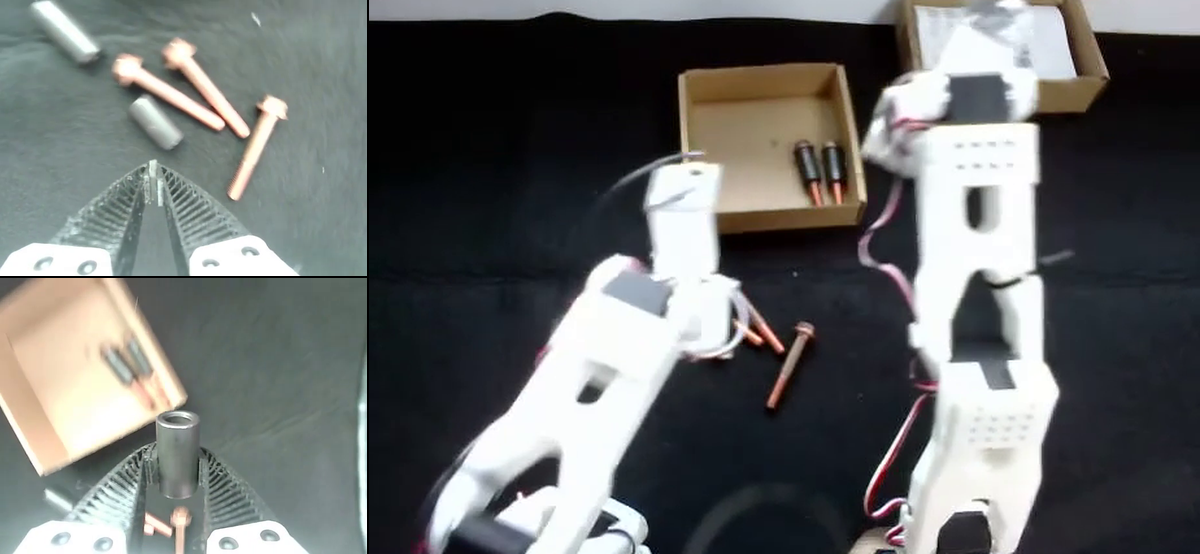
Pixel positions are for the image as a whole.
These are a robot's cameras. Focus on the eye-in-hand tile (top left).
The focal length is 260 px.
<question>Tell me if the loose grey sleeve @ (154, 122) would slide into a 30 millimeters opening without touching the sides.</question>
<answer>yes</answer>
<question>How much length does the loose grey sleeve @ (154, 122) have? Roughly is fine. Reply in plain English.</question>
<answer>In real life, the loose grey sleeve @ (154, 122) is about 39 millimeters long.</answer>
